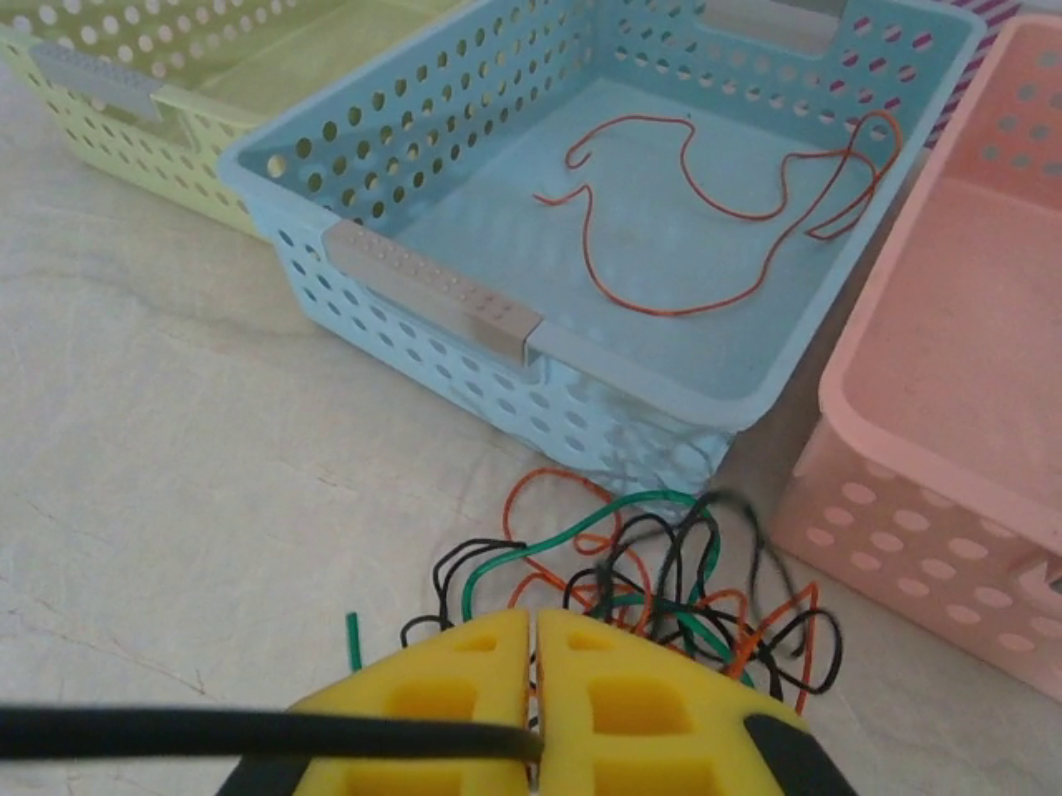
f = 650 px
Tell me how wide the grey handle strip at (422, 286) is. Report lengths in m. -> I'd estimate 0.016 meters.
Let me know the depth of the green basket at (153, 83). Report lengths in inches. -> 10.5 inches, roughly.
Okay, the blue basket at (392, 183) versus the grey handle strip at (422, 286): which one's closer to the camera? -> It looks like the grey handle strip is nearer.
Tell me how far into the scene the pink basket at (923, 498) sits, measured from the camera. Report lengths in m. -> About 0.167 meters.
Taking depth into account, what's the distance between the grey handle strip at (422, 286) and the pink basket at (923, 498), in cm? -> About 14.8 centimeters, straight-line.
